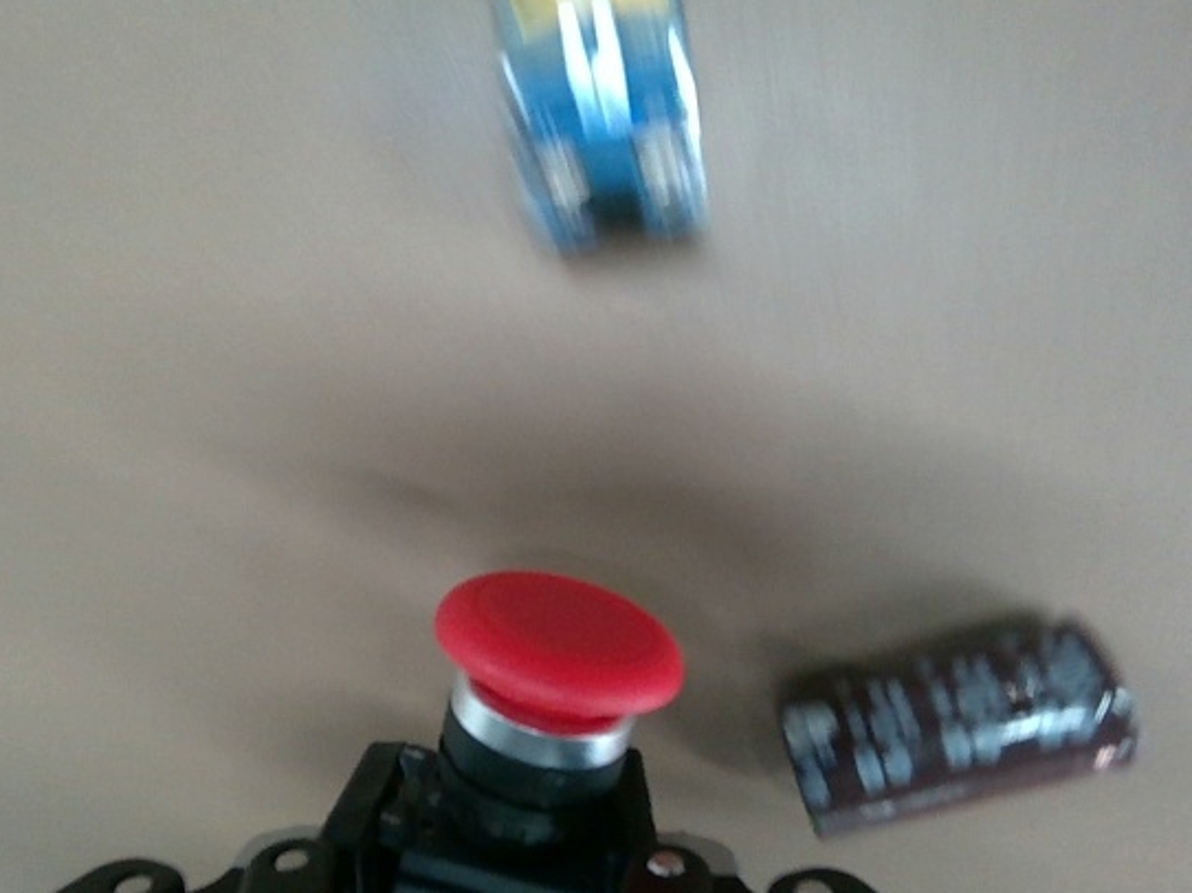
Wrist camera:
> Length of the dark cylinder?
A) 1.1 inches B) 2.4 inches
B
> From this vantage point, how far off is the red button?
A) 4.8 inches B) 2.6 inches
A
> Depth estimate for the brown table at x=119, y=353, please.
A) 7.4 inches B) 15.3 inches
A
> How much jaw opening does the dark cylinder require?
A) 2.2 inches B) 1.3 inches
B
